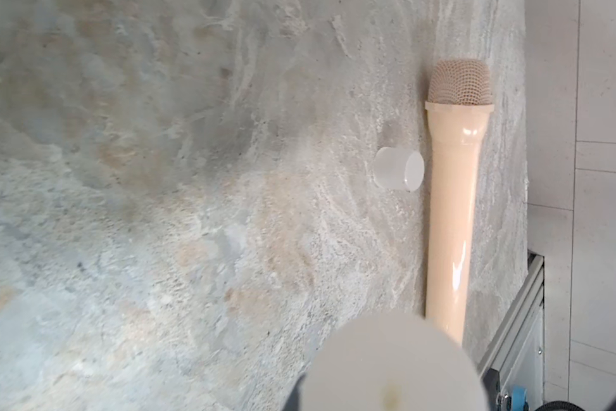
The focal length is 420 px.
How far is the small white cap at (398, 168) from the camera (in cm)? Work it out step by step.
Actual size ≈ 3.4 cm
Edges: (372, 166), (424, 171)
Size in pixels = √((424 − 372)² + (171 − 166)²) = 52 px
Distance from the camera = focal length × actual size ÷ size in pixels = 420 × 3.4 ÷ 52 = 27.5 cm
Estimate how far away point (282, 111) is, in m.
0.211
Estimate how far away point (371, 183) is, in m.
0.277
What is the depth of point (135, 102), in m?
0.154
